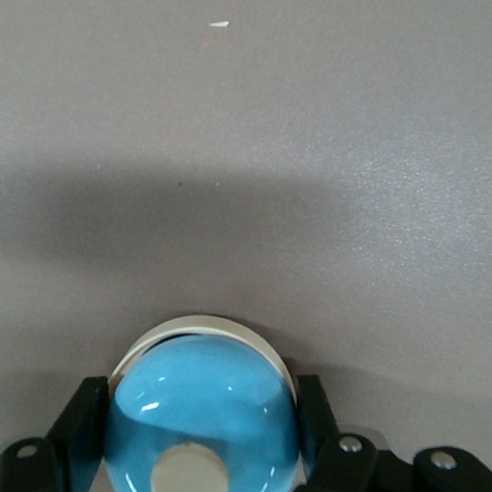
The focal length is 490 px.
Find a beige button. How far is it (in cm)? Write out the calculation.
Position in the image: (189, 475)
Edges: (151, 481), (228, 481)
Size in pixels = 228 - 151 = 77 px
True size: about 1.9 cm
Distance = focal length * true size / size in pixels = 490 * 1.9 / 77 = 12.1 cm
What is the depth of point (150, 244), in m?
0.167
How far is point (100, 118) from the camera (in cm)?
16.8
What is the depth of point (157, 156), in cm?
16.7
